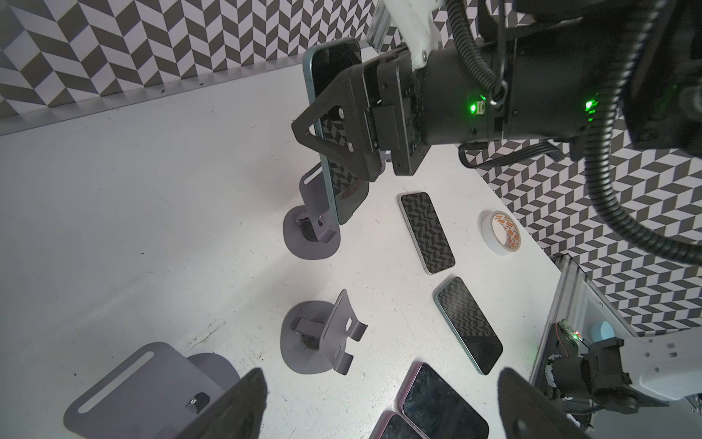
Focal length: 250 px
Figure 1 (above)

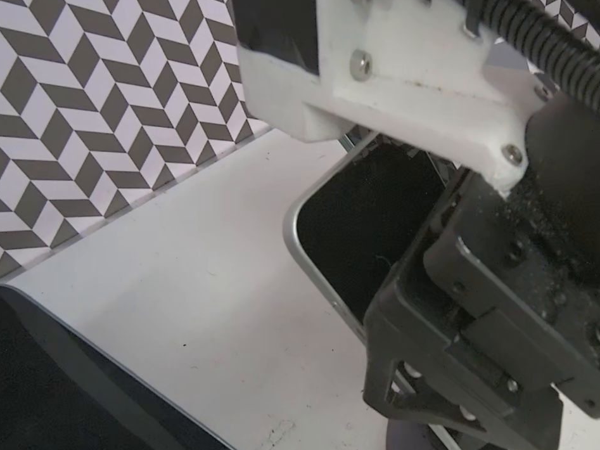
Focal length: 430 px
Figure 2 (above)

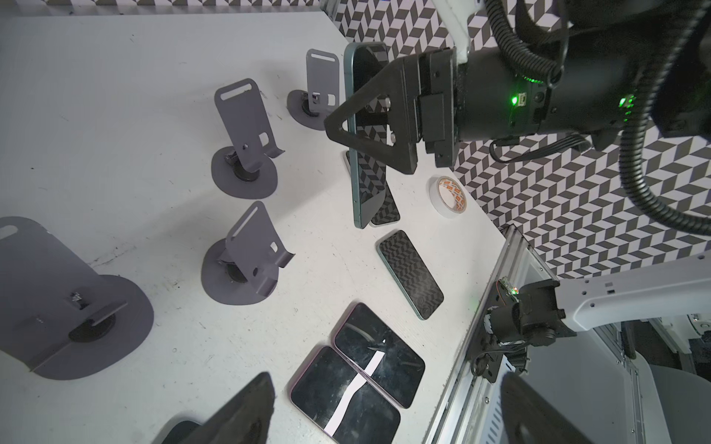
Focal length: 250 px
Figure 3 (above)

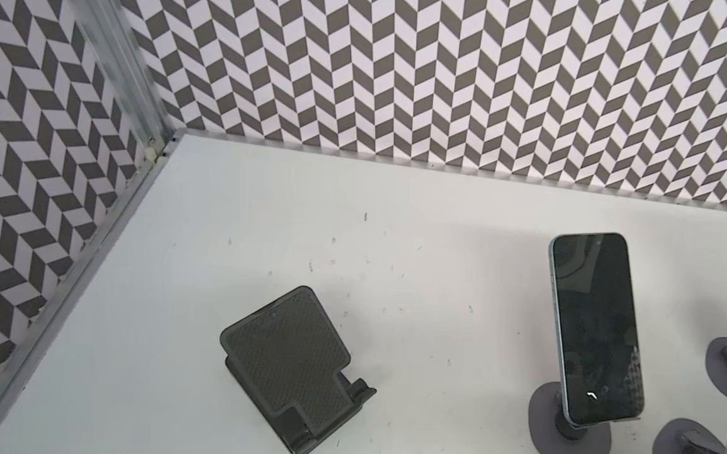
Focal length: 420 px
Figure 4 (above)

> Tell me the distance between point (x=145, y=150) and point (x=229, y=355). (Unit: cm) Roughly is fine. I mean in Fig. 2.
25 cm
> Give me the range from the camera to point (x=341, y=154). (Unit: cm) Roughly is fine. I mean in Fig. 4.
66 cm
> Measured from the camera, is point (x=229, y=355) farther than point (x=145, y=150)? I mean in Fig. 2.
no
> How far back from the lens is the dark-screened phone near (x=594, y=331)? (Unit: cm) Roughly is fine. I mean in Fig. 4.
30 cm
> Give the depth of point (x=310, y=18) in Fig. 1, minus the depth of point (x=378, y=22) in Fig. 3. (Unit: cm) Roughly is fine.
-14 cm
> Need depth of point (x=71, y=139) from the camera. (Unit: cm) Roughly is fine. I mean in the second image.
48 cm
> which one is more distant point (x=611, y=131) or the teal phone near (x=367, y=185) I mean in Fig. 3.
the teal phone near (x=367, y=185)
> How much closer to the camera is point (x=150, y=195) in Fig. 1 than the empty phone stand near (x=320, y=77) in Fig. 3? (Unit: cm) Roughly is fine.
11 cm
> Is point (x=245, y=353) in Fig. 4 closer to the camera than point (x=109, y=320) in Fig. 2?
yes
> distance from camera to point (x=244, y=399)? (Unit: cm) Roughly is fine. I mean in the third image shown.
8 cm
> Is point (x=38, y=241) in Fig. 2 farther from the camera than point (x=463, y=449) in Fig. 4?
yes
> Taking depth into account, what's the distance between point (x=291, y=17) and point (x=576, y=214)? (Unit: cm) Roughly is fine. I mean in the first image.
69 cm
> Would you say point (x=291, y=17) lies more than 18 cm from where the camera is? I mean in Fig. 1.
yes
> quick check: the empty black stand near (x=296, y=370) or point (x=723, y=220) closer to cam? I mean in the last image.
the empty black stand near (x=296, y=370)
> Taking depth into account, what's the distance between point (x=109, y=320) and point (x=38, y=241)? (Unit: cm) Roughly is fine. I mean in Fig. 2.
14 cm
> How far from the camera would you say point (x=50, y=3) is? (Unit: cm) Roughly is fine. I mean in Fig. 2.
44 cm
